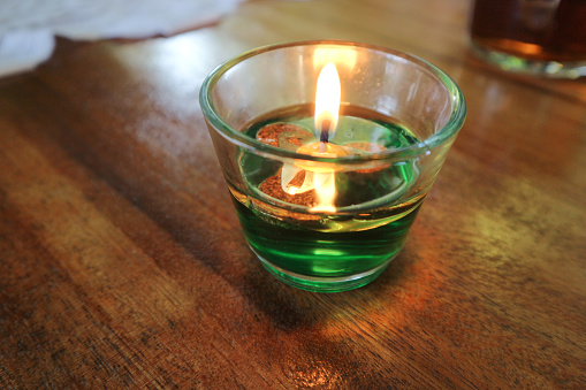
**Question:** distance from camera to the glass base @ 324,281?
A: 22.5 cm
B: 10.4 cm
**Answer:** A: 22.5 cm

